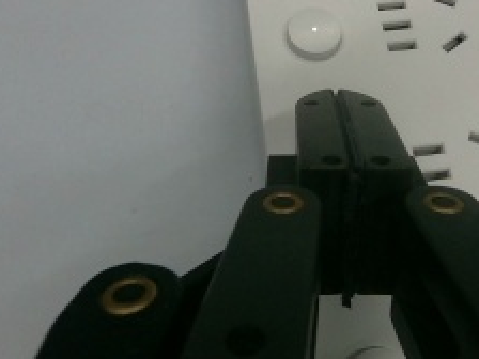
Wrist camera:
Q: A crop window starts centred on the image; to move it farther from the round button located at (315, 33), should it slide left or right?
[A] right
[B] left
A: B
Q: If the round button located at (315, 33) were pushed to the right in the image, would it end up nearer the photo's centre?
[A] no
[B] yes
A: A
